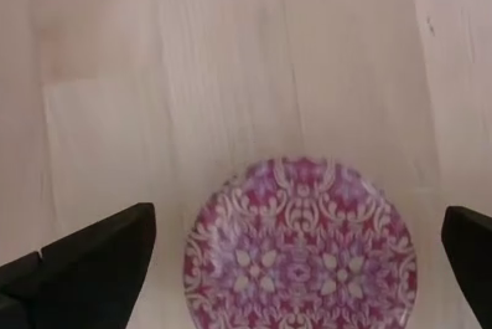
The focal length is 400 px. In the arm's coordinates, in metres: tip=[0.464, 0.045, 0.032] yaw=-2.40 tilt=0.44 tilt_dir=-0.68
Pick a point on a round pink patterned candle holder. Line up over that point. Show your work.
Round pink patterned candle holder: pixel (329, 253)
Going straight down, the gripper lands at: (297, 222)
Error right in the image: about 0.008 m
Error up in the image: about -0.007 m
Image right, in the arm's axes = (cos(yaw), sin(yaw)) = (cos(-2.40), sin(-2.40)) = (-0.737, -0.675)
Image up, in the arm's axes = (-sin(yaw), cos(yaw)) = (0.675, -0.737)
Move = error right * image right + error up * image up = 0.008 * (-0.737, -0.675) + (-0.007) * (0.675, -0.737) = (-0.011, 0.000) m
New position = tip + move = (0.464, 0.045) + (-0.011, 0.000) = (0.453, 0.045) m
Distance to move = sqrt((-0.011)^2 + 0.000^2) = 0.011 m
Lined up before moving (within 0.02 m)? 0.011 < 0.02, so yes
